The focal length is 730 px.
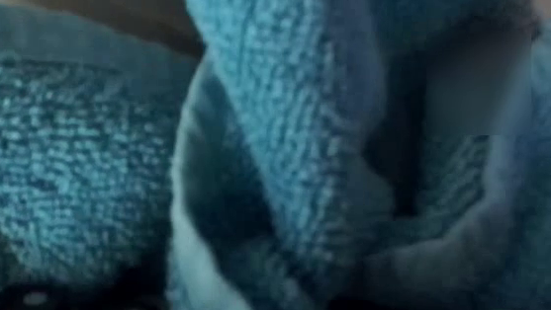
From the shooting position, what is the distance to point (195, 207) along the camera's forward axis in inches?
4.95

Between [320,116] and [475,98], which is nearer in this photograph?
[320,116]

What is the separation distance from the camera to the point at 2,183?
0.401 feet

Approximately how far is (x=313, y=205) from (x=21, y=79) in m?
0.055

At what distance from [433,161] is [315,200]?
3.5cm

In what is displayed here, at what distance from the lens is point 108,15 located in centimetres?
18.9

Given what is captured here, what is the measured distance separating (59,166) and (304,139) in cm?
4.3

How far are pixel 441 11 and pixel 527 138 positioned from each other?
3.1cm

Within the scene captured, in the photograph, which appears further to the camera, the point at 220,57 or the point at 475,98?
the point at 475,98

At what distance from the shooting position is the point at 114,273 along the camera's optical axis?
13.1 centimetres

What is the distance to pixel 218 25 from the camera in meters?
0.121

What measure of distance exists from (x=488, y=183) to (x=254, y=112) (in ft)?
0.155

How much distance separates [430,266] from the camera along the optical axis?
137 millimetres

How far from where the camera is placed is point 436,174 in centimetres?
14.8

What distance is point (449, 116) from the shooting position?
15.1 centimetres

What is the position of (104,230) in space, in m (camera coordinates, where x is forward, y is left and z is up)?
(0.129, 0.031, -0.014)

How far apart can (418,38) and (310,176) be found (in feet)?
0.157

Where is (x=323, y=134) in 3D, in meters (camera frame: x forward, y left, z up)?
(0.123, -0.007, 0.003)

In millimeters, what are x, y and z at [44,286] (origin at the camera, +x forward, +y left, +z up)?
(124, 41, -24)

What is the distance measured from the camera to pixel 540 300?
14.5cm

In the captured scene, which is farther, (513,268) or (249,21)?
(513,268)
